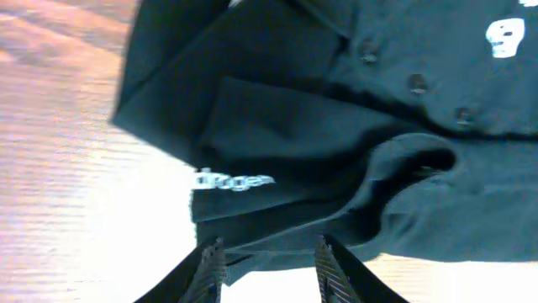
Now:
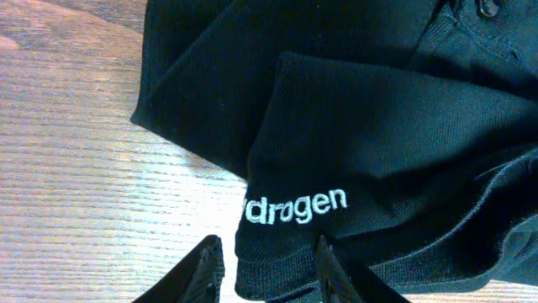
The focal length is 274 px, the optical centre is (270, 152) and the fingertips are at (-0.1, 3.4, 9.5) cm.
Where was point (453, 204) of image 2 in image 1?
[347, 188]
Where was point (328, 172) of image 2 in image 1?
[255, 159]
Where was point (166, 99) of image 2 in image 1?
[140, 107]
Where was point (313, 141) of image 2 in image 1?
[247, 140]
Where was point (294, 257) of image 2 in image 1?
[231, 217]
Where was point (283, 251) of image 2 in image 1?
[222, 210]
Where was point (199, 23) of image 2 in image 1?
[169, 52]
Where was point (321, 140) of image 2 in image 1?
[252, 139]
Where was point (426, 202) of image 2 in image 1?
[327, 183]
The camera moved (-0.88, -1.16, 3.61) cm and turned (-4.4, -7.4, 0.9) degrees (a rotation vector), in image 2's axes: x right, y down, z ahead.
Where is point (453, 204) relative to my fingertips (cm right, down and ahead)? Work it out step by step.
Same point in image 1: (347, 188)
Lens distortion: small
With the camera's turn undone = (347, 188) rotated by (4.4, 7.4, -0.9) degrees = (387, 166)
Shift in x = 387 - 453 = -66 px
Pixels from centre = 387 - 270 = 117 px
Depth = (focal length · move right - pixels from centre · move ahead) / shift = (274 · (-0.88) - 117 · 3.61) / (-66) = (-241.12 - 422.37) / (-66) = -663.49 / (-66) = 10.1 cm
Right of the camera = (x - centre x) · depth / focal length = (453 - 270) · 10.1 / 274 = 6.7 cm
Down from the camera = (y - centre y) · depth / focal length = (204 - 152) · 10.1 / 274 = 1.9 cm
Offset = (right, down, depth) - fingertips = (6.7, 1.9, 10.1) - (-0.1, 3.4, 9.5) = (6.8, -1.5, 0.6) cm
Would closing now pinch that exact spot? no
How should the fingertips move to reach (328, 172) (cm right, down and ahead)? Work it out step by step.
Same point in image 1: (255, 159)
Lens distortion: small
With the camera's turn undone = (255, 159) rotated by (4.4, 7.4, -0.9) degrees = (290, 138)
Shift in x = 290 - 328 = -38 px
Pixels from centre = 290 - 270 = 20 px
Depth = (focal length · move right - pixels from centre · move ahead) / shift = (274 · (-0.88) - 20 · 3.61) / (-38) = (-241.12 - 72.2) / (-38) = -313.32 / (-38) = 8.2 cm
Right of the camera = (x - centre x) · depth / focal length = (328 - 270) · 8.2 / 274 = 1.7 cm
Down from the camera = (y - centre y) · depth / focal length = (172 - 152) · 8.2 / 274 = 0.6 cm
Offset = (right, down, depth) - fingertips = (1.7, 0.6, 8.2) - (-0.1, 3.4, 9.5) = (1.8, -2.8, -1.3) cm
Would closing now pinch that exact spot? no
